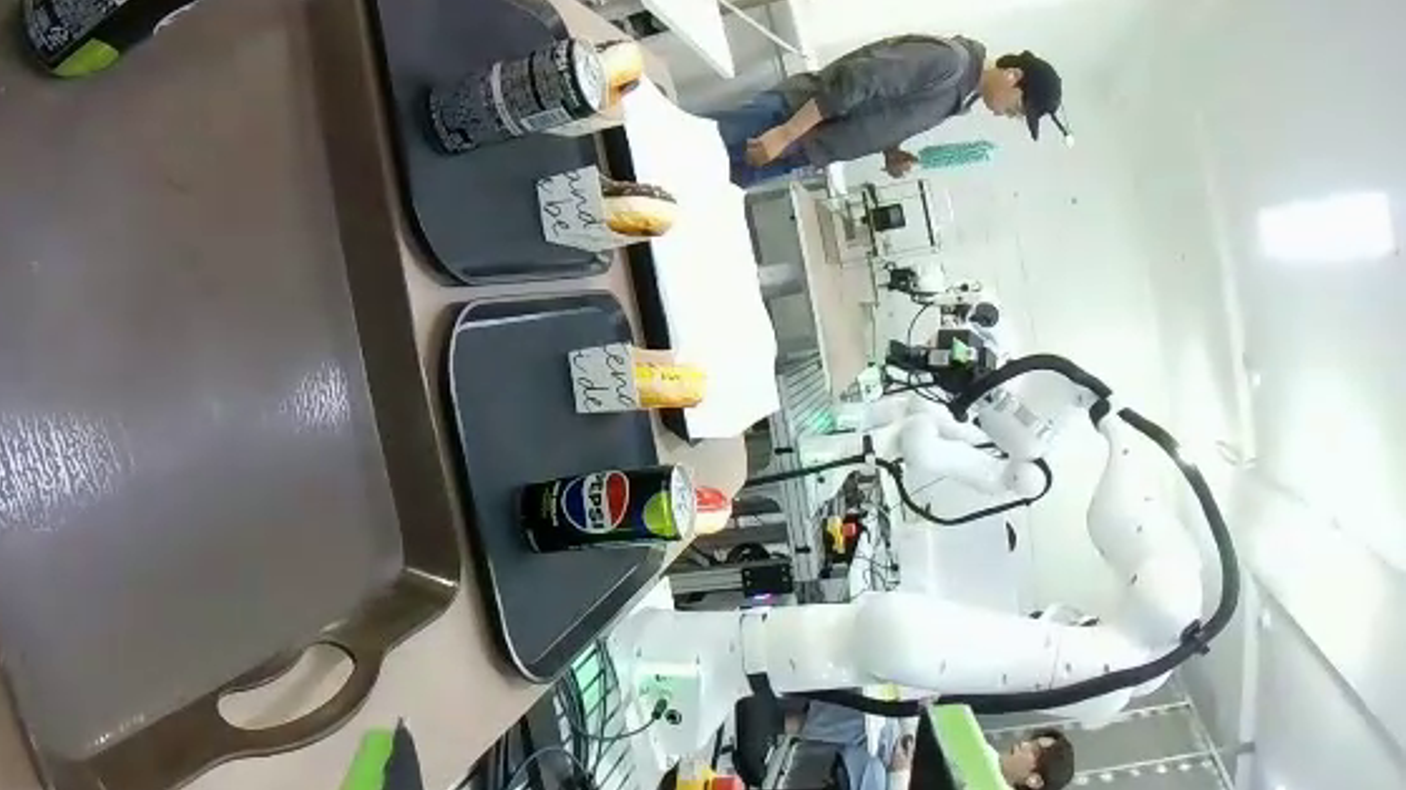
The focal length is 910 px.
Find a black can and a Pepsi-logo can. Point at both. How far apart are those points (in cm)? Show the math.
Black can: at (521, 94), depth ~ 54.2 cm
Pepsi-logo can: at (607, 504), depth ~ 61.1 cm
Difference across the image ~ 26.8 cm
Depth difference = 61.1 - 54.2 = 6.9 cm
Straight-line distance = sqrt(difference across the image**2 + depth difference**2) = sqrt(26.8**2 + 6.9**2) = 27.7 cm
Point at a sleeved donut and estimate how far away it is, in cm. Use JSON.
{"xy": [617, 212], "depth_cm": 73.0}
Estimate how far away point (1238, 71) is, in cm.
332.2
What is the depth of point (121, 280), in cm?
32.4
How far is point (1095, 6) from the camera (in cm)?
386.0
